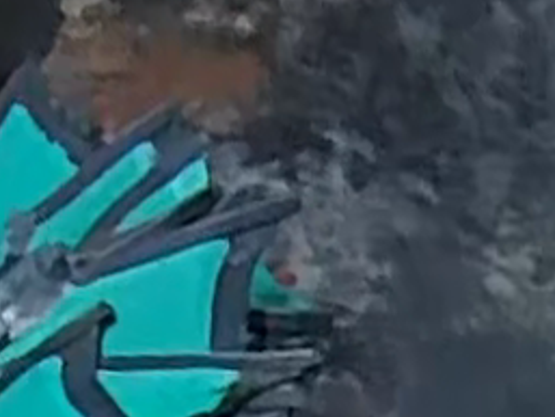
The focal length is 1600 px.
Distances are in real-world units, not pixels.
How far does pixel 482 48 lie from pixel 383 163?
75mm

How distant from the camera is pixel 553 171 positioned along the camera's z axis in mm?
550

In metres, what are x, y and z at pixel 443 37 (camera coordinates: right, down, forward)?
(0.065, -0.067, 0.627)

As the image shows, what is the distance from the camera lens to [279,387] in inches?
16.23

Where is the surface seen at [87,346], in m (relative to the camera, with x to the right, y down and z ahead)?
(-0.051, 0.037, 0.434)

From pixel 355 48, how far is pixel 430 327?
6.91 inches

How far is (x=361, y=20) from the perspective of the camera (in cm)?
65.5

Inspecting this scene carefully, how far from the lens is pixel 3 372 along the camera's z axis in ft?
1.416

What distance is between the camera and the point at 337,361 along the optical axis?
47.9 cm

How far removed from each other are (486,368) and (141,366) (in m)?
0.110

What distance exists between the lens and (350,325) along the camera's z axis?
1.614 feet

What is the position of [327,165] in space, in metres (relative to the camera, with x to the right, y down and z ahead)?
(0.018, -0.015, 0.570)

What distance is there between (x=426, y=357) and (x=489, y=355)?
0.019 m

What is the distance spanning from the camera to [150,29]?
66.6cm

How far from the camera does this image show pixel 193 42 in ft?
2.143

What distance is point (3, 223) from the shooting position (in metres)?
0.484
